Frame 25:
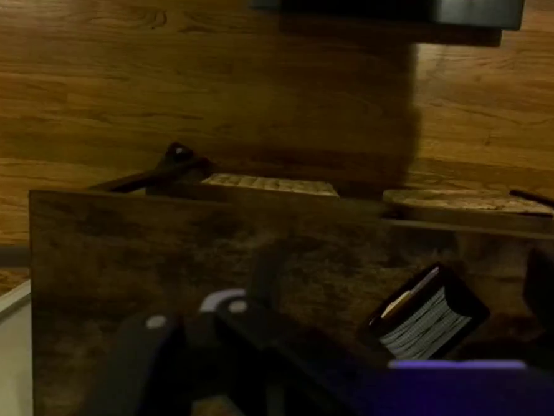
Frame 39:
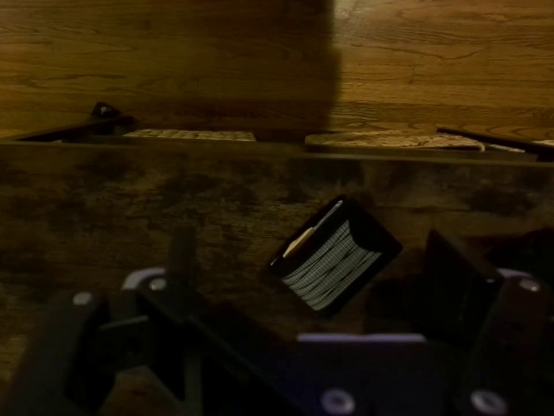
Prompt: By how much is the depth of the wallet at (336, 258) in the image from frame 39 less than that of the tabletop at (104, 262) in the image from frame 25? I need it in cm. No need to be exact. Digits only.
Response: 7

